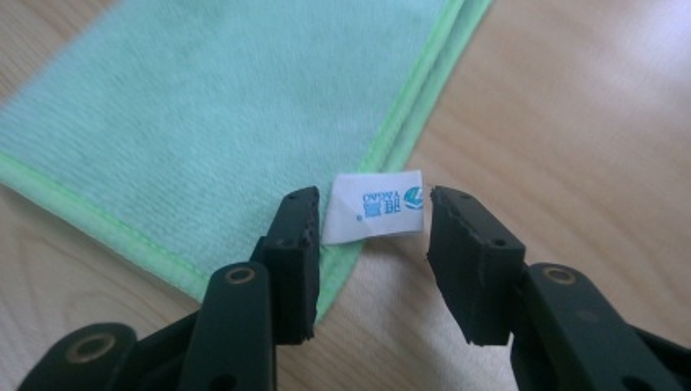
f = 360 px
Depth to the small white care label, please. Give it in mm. 97 millimeters.
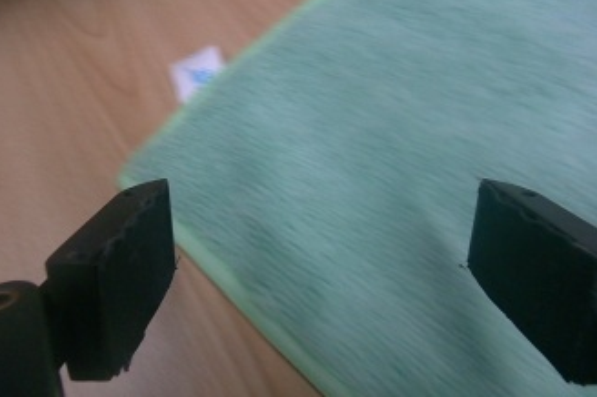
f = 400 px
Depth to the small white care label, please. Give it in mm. 164 millimeters.
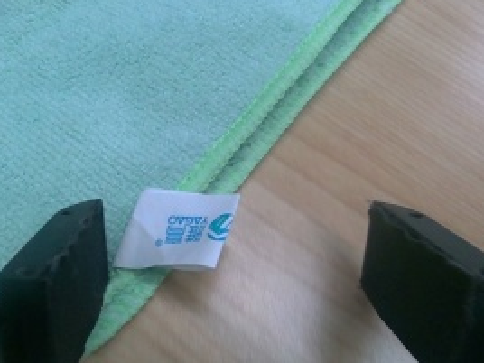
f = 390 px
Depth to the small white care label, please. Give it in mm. 90 millimeters.
